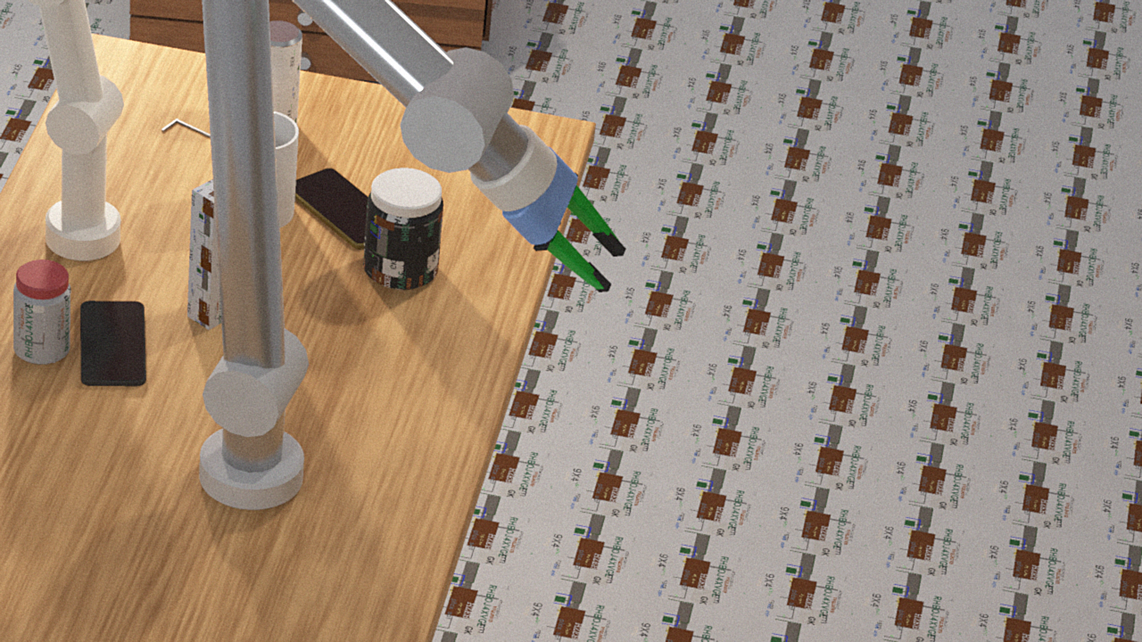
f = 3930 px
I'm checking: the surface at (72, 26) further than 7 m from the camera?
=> No.
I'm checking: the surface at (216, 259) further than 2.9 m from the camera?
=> Yes.
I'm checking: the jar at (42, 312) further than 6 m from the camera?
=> No.
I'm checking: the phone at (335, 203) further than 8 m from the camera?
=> No.
